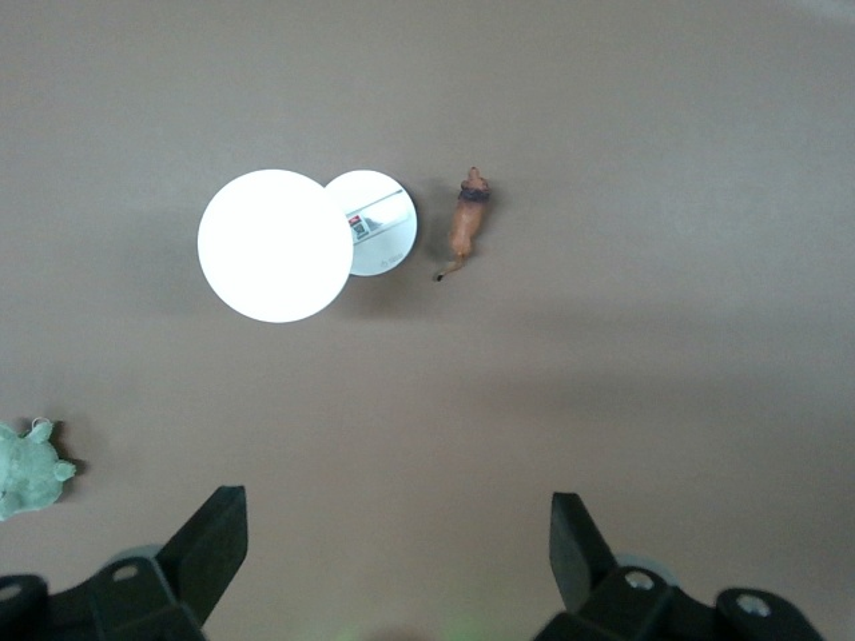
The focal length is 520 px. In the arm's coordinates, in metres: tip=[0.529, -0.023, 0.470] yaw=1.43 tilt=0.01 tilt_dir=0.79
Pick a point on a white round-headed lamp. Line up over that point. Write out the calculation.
White round-headed lamp: at (274, 234)
Spot straight below the gripper: (420, 340)
Offset right in the picture ≈ -0.108 m
Offset up in the picture ≈ 0.112 m
Picture right, in the arm's axes = (cos(yaw), sin(yaw)) = (cos(1.43), sin(1.43)) = (0.140, 0.990)
Picture up, in the arm's axes = (-sin(yaw), cos(yaw)) = (-0.990, 0.140)
Move = offset right × picture right + offset up × picture up = -0.108 × (0.140, 0.990) + 0.112 × (-0.990, 0.140) = (-0.126, -0.091) m
Target = tip + move = (0.529, -0.023) + (-0.126, -0.091) = (0.403, -0.114) m
Distance to move = √((-0.126)² + (-0.091)²) = 0.155 m
Already lined up (within 0.02 m)? 0.155 ≥ 0.02, so no
